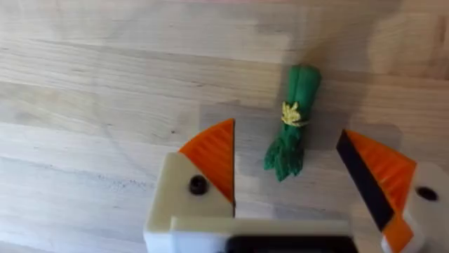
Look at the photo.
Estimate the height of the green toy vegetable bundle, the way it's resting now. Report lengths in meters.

0.026 m

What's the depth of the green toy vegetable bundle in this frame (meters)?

0.217 m

